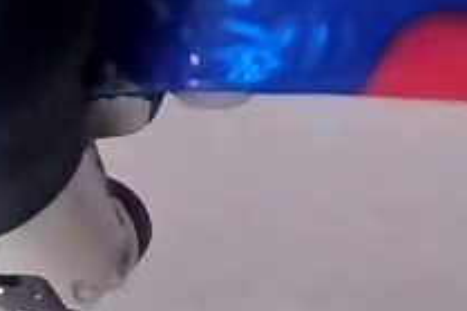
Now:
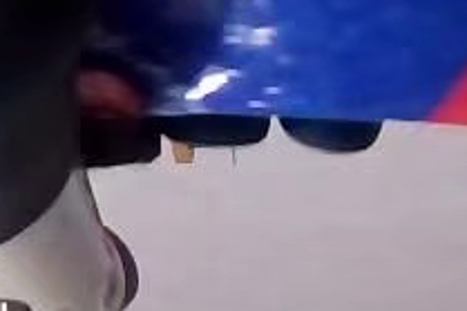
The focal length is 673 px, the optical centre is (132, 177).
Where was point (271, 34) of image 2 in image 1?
moved
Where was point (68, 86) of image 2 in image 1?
on the gripper
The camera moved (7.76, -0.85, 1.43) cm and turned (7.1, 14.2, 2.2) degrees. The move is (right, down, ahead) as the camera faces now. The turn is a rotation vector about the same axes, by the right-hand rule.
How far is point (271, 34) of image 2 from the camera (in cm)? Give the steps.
Match in image 1: it moved, so can't triangulate
Estimated depth ≈ 8.8 cm
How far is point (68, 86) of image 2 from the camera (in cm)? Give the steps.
Match in image 1: it moves with the camera, so can't triangulate
Estimated depth ≈ 7.6 cm
